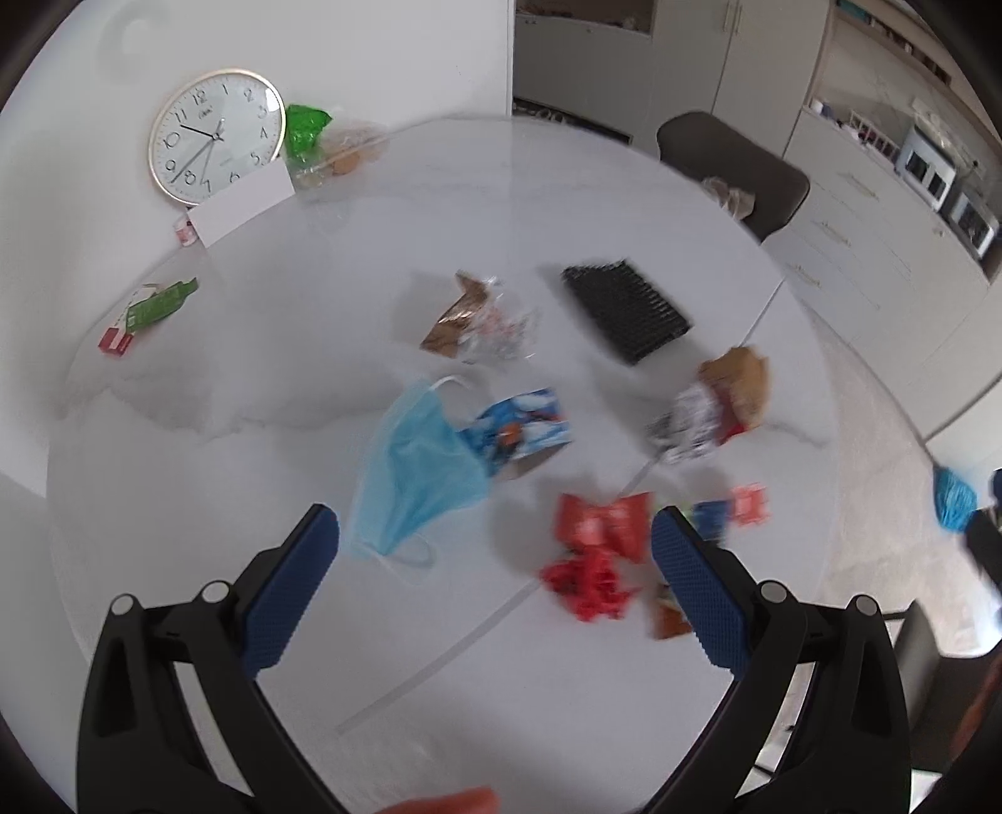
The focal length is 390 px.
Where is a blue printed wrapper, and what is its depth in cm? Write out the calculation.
Location: (516, 427)
Endpoints: (502, 400), (527, 458)
Size in the image = √((527 − 502)² + (458 − 400)²) = 63 px
Actual size ≈ 4.8 cm
Distance = focal length × actual size ÷ size in the image = 390 × 4.8 ÷ 63 = 29.7 cm
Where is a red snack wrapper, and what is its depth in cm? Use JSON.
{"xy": [617, 526], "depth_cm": 26.5}
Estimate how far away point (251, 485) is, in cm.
30.1
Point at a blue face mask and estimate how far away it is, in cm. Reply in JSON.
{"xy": [419, 470], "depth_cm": 23.5}
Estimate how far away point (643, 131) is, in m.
1.60
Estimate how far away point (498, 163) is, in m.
0.57
